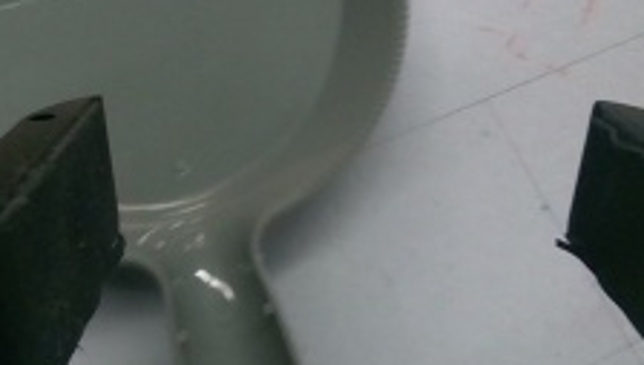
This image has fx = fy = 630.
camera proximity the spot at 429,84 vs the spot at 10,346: the spot at 10,346
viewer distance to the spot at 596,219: 0.10m
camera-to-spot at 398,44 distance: 0.22m
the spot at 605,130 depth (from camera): 0.10m
